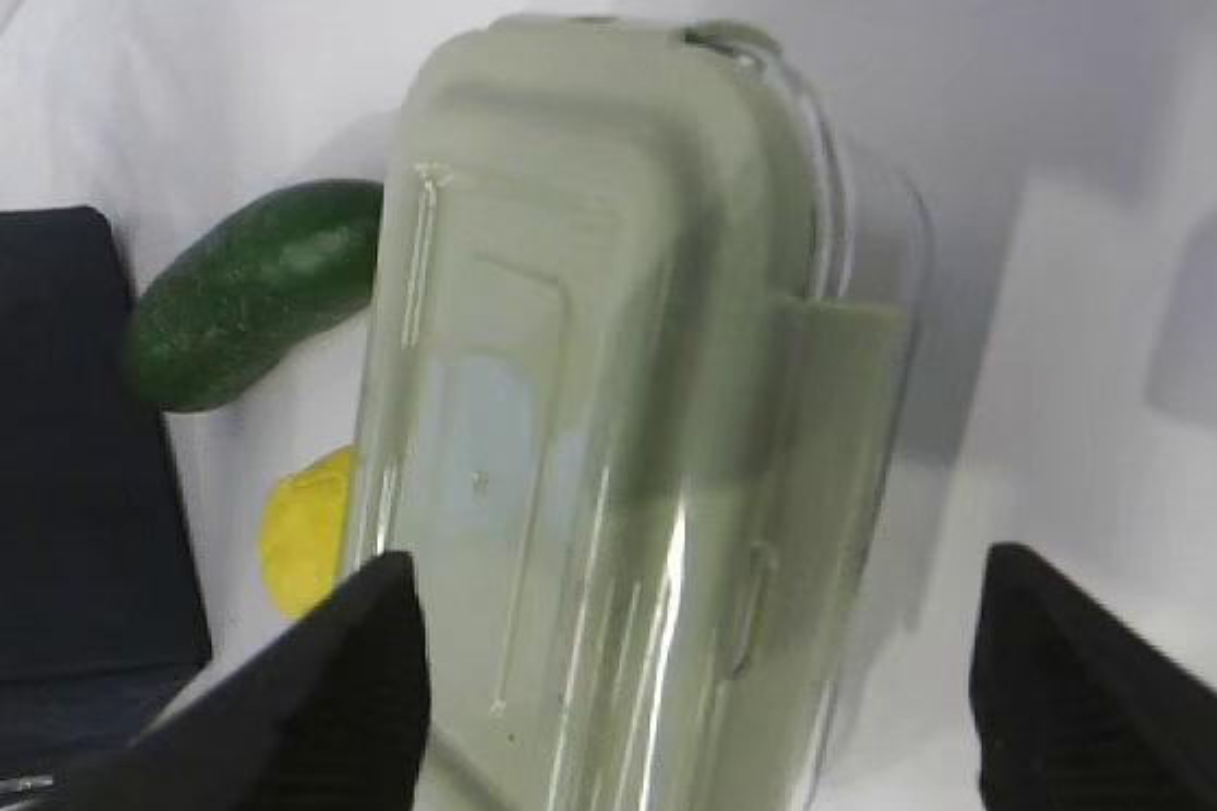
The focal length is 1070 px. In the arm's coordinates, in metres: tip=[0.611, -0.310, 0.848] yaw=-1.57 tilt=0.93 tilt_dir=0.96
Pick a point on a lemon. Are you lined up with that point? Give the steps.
Lemon: at (302, 517)
Going straight down, the gripper lands at: (831, 598)
Offset right in the image ≈ -0.158 m
Offset up in the image ≈ 0.004 m
Image right, in the arm's axes = (cos(yaw), sin(yaw)) = (cos(-1.57), sin(-1.57)) = (0.001, -1.000)
Image up, in the arm's axes = (-sin(yaw), cos(yaw)) = (1.000, 0.001)
Move = offset right · image right + offset up · image up = -0.158 · (0.001, -1.000) + 0.004 · (1.000, 0.001) = (0.004, 0.158) m
New position = tip + move = (0.611, -0.310) + (0.004, 0.158) = (0.615, -0.152) m
Distance to move = √(0.004² + 0.158²) = 0.158 m
Lined up (within 0.02 m)? 0.158 ≥ 0.02, so no
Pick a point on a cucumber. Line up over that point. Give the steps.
Cucumber: at (284, 271)
Going straight down, the gripper lands at: (831, 598)
Offset right in the image ≈ -0.190 m
Offset up in the image ≈ 0.067 m
Image right, in the arm's axes = (cos(yaw), sin(yaw)) = (cos(-1.57), sin(-1.57)) = (0.001, -1.000)
Image up, in the arm's axes = (-sin(yaw), cos(yaw)) = (1.000, 0.001)
Move = offset right · image right + offset up · image up = -0.190 · (0.001, -1.000) + 0.067 · (1.000, 0.001) = (0.067, 0.190) m
New position = tip + move = (0.611, -0.310) + (0.067, 0.190) = (0.678, -0.120) m
Distance to move = √(0.067² + 0.190²) = 0.201 m
Lined up before the move (within 0.02 m)? 0.201 ≥ 0.02, so no
